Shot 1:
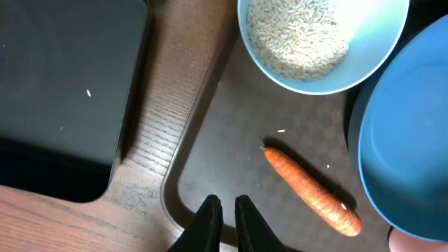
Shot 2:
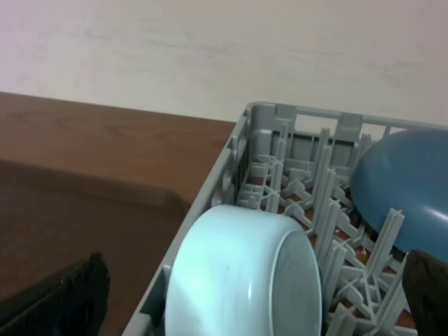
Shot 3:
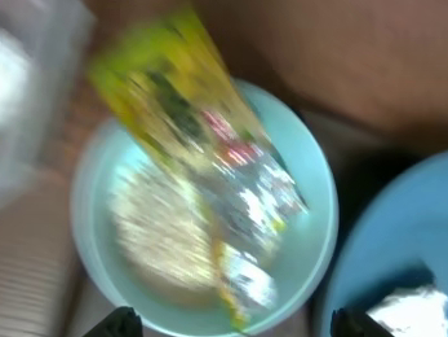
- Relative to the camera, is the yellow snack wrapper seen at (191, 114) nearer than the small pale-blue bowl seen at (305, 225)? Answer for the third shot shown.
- Yes.
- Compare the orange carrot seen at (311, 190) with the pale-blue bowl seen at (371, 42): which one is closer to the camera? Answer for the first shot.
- The pale-blue bowl.
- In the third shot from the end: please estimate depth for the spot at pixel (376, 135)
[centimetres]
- 22.6 centimeters.
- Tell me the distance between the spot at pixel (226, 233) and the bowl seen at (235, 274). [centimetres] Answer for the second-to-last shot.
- 2.4 centimeters.
